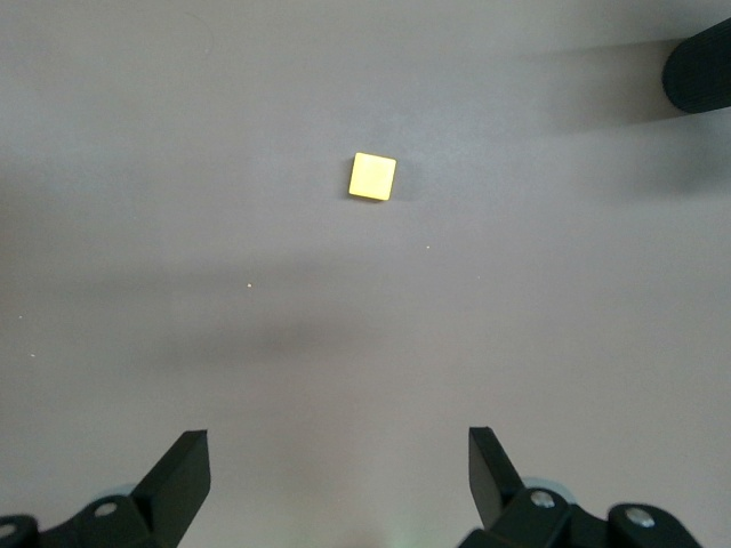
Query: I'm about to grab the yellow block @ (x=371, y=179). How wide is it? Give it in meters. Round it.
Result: 0.05 meters
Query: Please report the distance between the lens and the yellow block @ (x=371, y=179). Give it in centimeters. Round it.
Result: 54 centimeters
